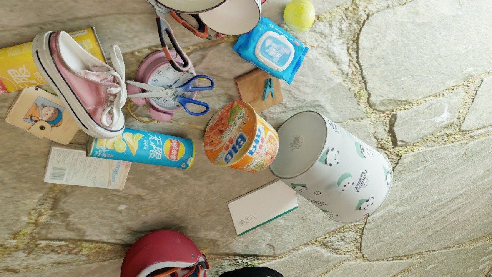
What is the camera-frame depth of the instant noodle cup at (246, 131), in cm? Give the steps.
Opposite edges: (204, 136), (278, 136)
True span across the line of sight ~ 16.8 cm
Apparent span = 278 - 204 = 74 px
Focal length ~ 350 px
Depth = focal length * true span / apparent span = 350 * 16.8 / 74 = 79.5 cm
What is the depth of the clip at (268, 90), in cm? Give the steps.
Opposite edges: (270, 78), (272, 98)
True span across the line of sight ~ 4.5 cm
Apparent span = sqrt((272 - 270)**2 + (98 - 78)**2) = 20 px
Depth = focal length * true span / apparent span = 350 * 4.5 / 20 = 78.8 cm
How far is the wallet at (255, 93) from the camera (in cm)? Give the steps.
Opposite edges: (240, 98), (279, 80)
True span across the line of sight ~ 10.0 cm
Apparent span = sqrt((279 - 240)**2 + (98 - 80)**2) = 43 px
Depth = focal length * true span / apparent span = 350 * 10.0 / 43 = 81.4 cm
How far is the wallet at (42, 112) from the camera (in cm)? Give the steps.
Opposite edges: (13, 101), (77, 131)
True span across the line of sight ~ 13.0 cm
Apparent span = sqrt((77 - 13)**2 + (131 - 101)**2) = 71 px
Depth = focal length * true span / apparent span = 350 * 13.0 / 71 = 64.1 cm
